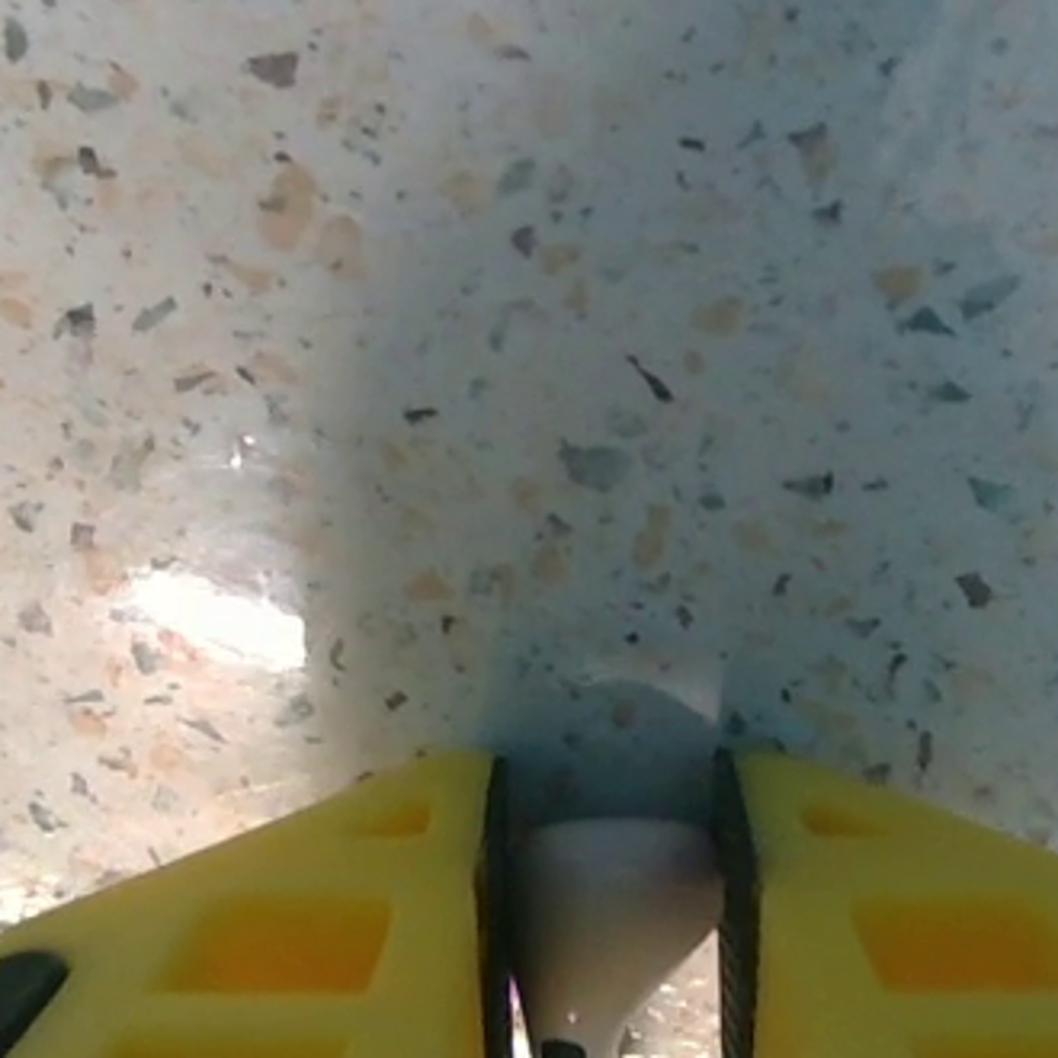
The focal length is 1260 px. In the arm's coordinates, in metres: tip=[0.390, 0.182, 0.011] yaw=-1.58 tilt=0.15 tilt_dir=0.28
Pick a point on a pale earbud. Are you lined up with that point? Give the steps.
Pale earbud: at (617, 899)
Going straight down, the gripper lands at: (616, 819)
Error right in the image ≈ 0.000 m
Error up in the image ≈ -0.002 m
Image right, in the arm's axes = (cos(yaw), sin(yaw)) = (cos(-1.58), sin(-1.58)) = (-0.009, -1.000)
Image up, in the arm's axes = (-sin(yaw), cos(yaw)) = (1.000, -0.009)
Move = error right × image right + error up × image up = 0.000 × (-0.009, -1.000) + (-0.002) × (1.000, -0.009) = (-0.002, 0.000) m
Goal = tip + move = (0.390, 0.182) + (-0.002, 0.000) = (0.388, 0.182) m
Distance to move = √((-0.002)² + 0.000²) = 0.002 m
Lined up (within 0.02 m)? 0.002 < 0.02, so yes
